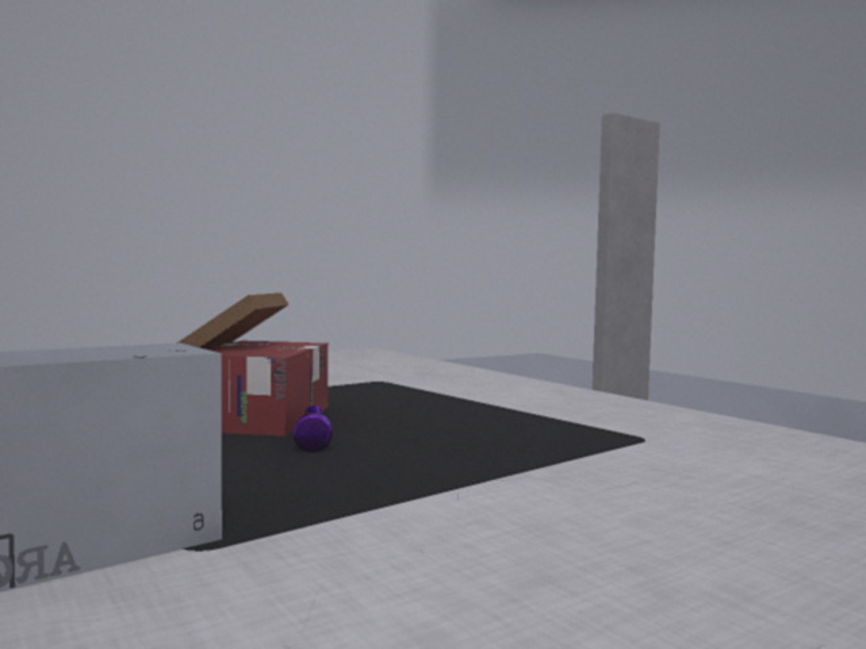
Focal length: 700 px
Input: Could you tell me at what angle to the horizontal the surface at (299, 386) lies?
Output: Roughly 90 deg
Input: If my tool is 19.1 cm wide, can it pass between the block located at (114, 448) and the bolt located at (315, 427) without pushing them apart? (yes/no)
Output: No
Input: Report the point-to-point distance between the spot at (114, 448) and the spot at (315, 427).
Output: Roughly 17.1 cm
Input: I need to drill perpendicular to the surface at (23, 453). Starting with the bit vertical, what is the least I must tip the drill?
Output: Roughly 90 deg
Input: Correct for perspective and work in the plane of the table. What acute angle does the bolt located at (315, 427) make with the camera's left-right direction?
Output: Roughly 81 deg
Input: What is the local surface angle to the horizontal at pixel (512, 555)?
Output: Roughly 0 deg
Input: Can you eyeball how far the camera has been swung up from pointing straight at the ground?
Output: Roughly 86 deg
